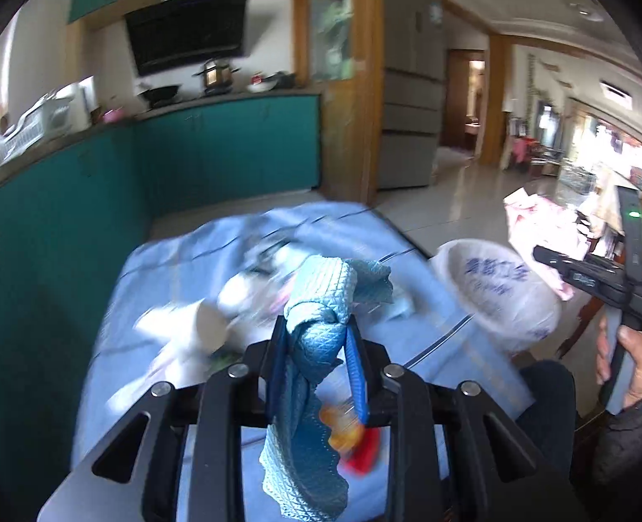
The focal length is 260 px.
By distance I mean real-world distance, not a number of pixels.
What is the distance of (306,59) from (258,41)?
472mm

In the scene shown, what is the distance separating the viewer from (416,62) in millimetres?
1427

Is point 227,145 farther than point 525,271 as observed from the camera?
Yes

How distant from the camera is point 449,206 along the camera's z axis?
6.166 ft

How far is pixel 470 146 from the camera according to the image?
4137 mm

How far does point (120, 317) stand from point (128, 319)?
19 millimetres

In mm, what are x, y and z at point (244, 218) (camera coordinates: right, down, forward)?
(-158, -88, 508)

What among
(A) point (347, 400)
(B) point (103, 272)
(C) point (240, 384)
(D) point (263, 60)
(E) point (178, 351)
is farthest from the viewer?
(D) point (263, 60)

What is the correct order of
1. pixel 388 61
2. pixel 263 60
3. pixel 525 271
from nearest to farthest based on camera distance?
pixel 525 271 → pixel 388 61 → pixel 263 60

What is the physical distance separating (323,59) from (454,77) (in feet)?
12.331

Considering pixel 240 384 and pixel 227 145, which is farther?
pixel 227 145

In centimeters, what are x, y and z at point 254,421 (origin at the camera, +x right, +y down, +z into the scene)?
(-1.9, 4.7, 6.2)

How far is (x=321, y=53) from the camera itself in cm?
138.3

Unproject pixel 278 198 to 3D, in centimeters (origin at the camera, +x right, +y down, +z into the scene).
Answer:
(-31.0, -46.0, 184.3)

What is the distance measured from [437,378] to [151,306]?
407mm

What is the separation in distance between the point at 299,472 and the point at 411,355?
0.731ft

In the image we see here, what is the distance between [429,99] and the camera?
1655mm

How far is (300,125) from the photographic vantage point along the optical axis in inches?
64.13

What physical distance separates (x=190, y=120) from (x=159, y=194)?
1.811 feet

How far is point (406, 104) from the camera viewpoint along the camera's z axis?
5.314ft

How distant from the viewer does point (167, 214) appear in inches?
62.60

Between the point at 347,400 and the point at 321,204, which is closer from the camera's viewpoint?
the point at 347,400

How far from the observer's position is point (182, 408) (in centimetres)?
6.0
